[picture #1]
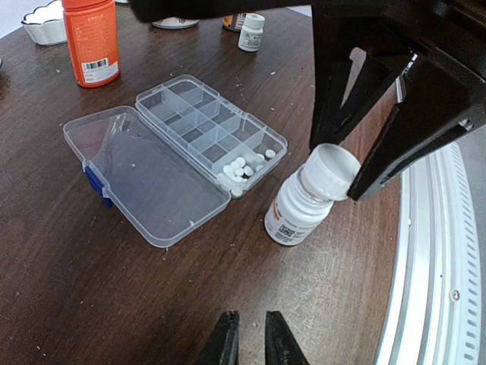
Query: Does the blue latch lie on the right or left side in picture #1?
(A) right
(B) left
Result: B
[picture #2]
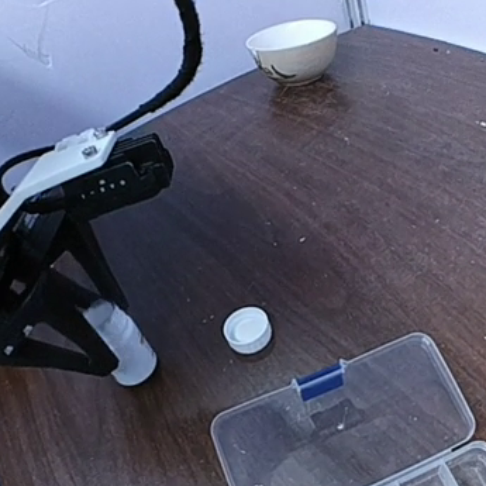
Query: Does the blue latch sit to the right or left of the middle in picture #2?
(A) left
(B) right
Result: B
